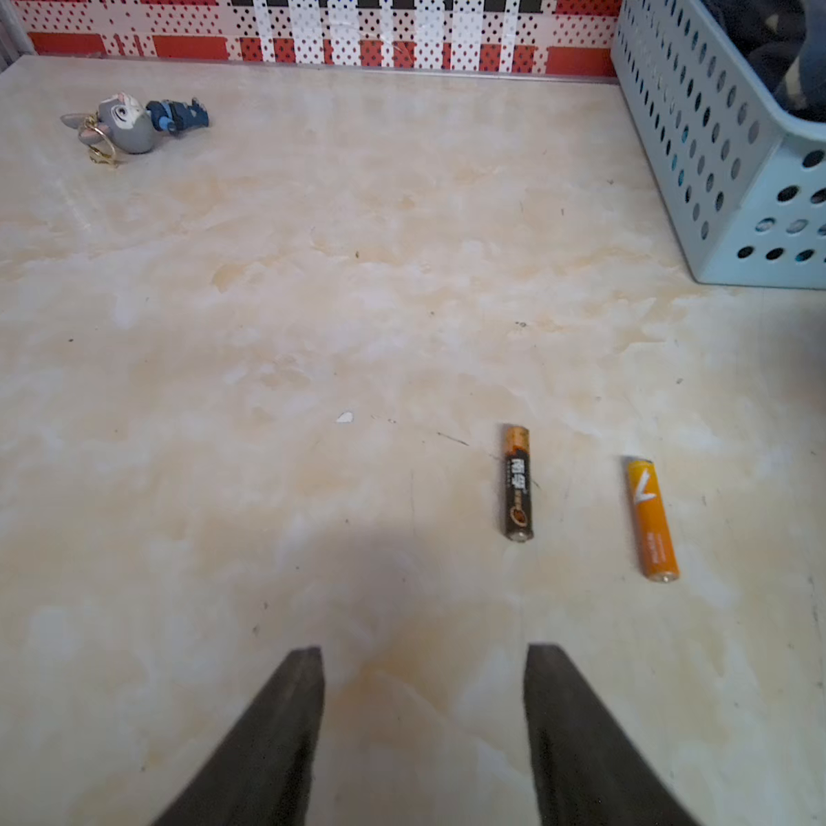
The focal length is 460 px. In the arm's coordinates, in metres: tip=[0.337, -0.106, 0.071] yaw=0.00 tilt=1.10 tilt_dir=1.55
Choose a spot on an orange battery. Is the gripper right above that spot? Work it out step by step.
Orange battery: pixel (646, 494)
Spot straight below the gripper: (417, 705)
Error right in the picture ≈ 0.088 m
Error up in the picture ≈ 0.064 m
Picture right, in the arm's axes = (cos(yaw), sin(yaw)) = (cos(0.00), sin(0.00)) = (1.000, 0.000)
Picture up, in the arm's axes = (-sin(yaw), cos(yaw)) = (0.000, 1.000)
Move = error right · picture right + error up · picture up = 0.088 · (1.000, 0.000) + 0.064 · (0.000, 1.000) = (0.088, 0.064) m
Goal = tip + move = (0.337, -0.106) + (0.088, 0.064) = (0.425, -0.042) m
Distance to move = √(0.088² + 0.064²) = 0.109 m
Lined up (within 0.02 m)? 0.109 ≥ 0.02, so no
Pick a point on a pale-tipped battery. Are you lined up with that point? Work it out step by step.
Pale-tipped battery: pixel (517, 520)
Spot straight below the gripper: (417, 705)
Error right in the picture ≈ 0.037 m
Error up in the picture ≈ 0.054 m
Picture right, in the arm's axes = (cos(yaw), sin(yaw)) = (cos(0.00), sin(0.00)) = (1.000, 0.000)
Picture up, in the arm's axes = (-sin(yaw), cos(yaw)) = (0.000, 1.000)
Move = error right · picture right + error up · picture up = 0.037 · (1.000, 0.000) + 0.054 · (0.000, 1.000) = (0.037, 0.054) m
Goal = tip + move = (0.337, -0.106) + (0.037, 0.054) = (0.374, -0.052) m
Distance to move = √(0.037² + 0.054²) = 0.065 m
Lined up (within 0.02 m)? 0.065 ≥ 0.02, so no
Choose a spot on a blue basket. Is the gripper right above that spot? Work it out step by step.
Blue basket: pixel (779, 187)
Spot straight below the gripper: (417, 705)
Error right in the picture ≈ 0.157 m
Error up in the picture ≈ 0.175 m
Picture right, in the arm's axes = (cos(yaw), sin(yaw)) = (cos(0.00), sin(0.00)) = (1.000, 0.000)
Picture up, in the arm's axes = (-sin(yaw), cos(yaw)) = (0.000, 1.000)
Move = error right · picture right + error up · picture up = 0.157 · (1.000, 0.000) + 0.175 · (0.000, 1.000) = (0.157, 0.175) m
Goal = tip + move = (0.337, -0.106) + (0.157, 0.175) = (0.494, 0.069) m
Distance to move = √(0.157² + 0.175²) = 0.235 m
Lined up (within 0.02 m)? 0.235 ≥ 0.02, so no
